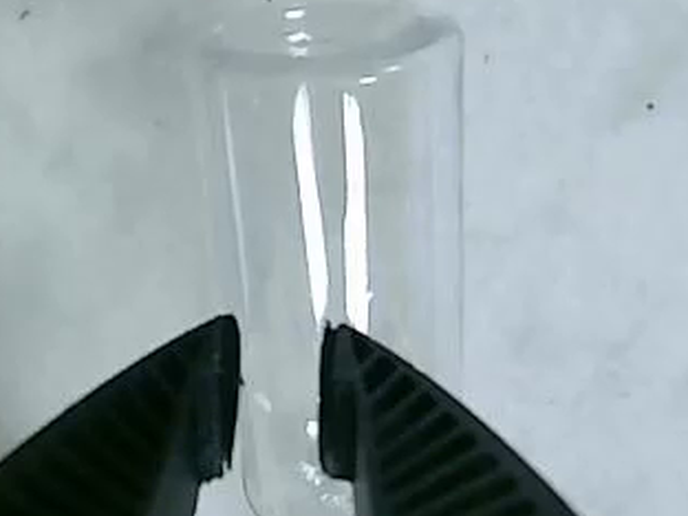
Query: What depth would a depth sensor at the camera report for pixel (142, 40)? Measure in cm. Answer in a sentence.
Result: That's 17.5 cm.
Query: Distance of pixel (95, 95) relative to pixel (84, 179)? Measure in cm. Tell me briefly.
Result: Looks like 1.7 cm.
Query: Less than 30 cm between the lens and pixel (545, 188)?
Result: yes
Query: I'd like the distance from the camera to pixel (570, 287). Measure in cm. Tell me briefly.
Result: Estimated at 19.9 cm.
